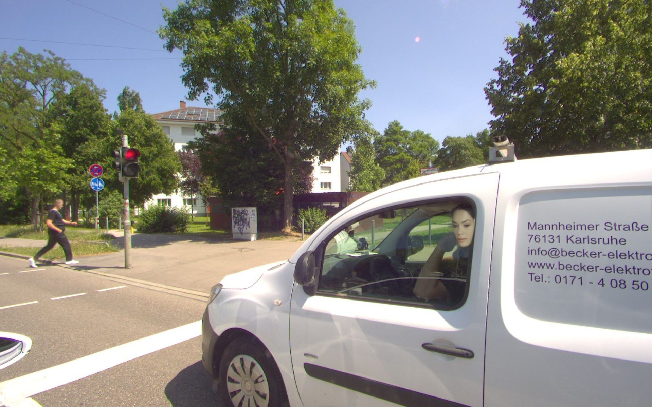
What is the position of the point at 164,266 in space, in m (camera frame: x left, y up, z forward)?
(4.27, -1.43, 8.80)

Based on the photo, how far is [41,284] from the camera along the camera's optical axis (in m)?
6.97

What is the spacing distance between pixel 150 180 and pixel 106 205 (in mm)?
4176

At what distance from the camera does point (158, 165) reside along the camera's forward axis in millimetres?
29108

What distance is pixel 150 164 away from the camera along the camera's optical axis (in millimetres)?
29175

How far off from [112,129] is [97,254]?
77.7ft

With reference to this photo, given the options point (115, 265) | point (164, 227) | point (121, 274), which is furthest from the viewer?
point (164, 227)

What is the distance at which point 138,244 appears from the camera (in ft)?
43.8

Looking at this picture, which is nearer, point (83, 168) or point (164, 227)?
point (164, 227)

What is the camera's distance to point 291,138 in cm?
1555

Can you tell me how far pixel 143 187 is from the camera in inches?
1227

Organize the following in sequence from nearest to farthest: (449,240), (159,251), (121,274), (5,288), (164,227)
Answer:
(449,240), (5,288), (121,274), (159,251), (164,227)

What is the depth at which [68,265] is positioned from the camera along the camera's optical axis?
30.5 ft

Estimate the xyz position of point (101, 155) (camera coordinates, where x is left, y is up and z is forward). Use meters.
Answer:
(21.43, 5.00, 31.76)

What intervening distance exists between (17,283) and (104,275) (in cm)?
154

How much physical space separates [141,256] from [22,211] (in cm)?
3369

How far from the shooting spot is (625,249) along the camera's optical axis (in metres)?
1.31

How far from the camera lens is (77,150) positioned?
32.9m

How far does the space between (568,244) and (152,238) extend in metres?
16.9

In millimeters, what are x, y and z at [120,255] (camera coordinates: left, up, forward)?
(6540, -1400, 10567)

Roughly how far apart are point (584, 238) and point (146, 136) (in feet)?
116

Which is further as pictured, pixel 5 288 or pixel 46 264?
pixel 46 264

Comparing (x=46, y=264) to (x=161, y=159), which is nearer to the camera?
(x=46, y=264)
